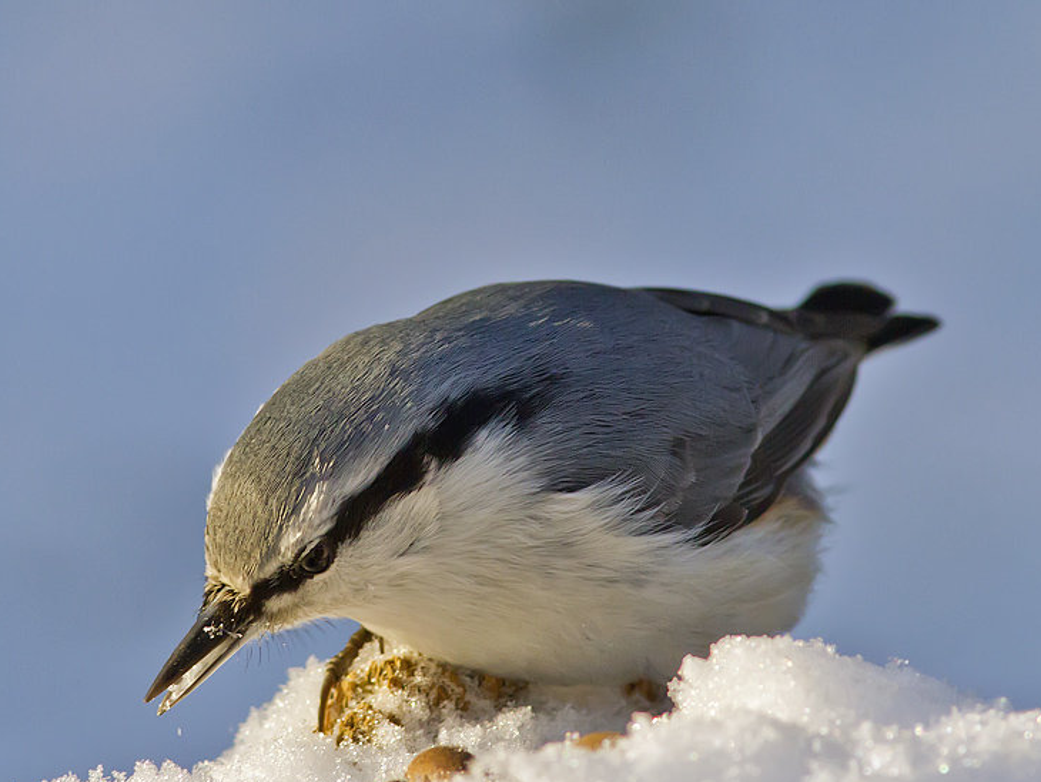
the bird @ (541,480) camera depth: 28.6 cm
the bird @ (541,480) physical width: 5.9 cm
